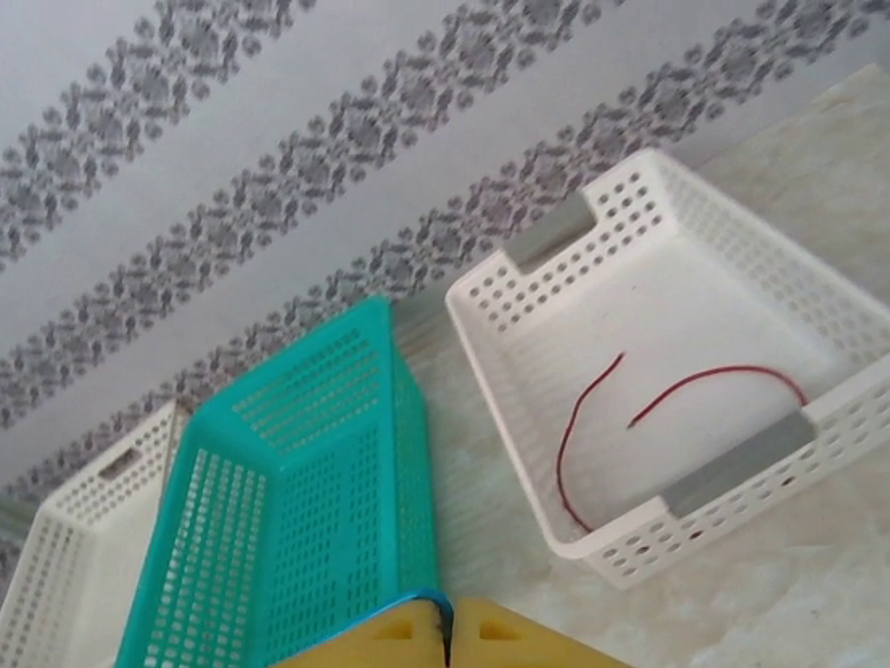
Q1. how far away is the white basket at pixel (x=678, y=280) from the camera in this shot
[centimeters]
A1. About 51 cm.

Q2. how far away is the teal basket at pixel (x=295, y=527) from the camera in this shot
[centimeters]
A2. About 61 cm.

Q3. To pick up the white basket at pixel (x=678, y=280), how wide is it across? [centimeters]
A3. About 21 cm.

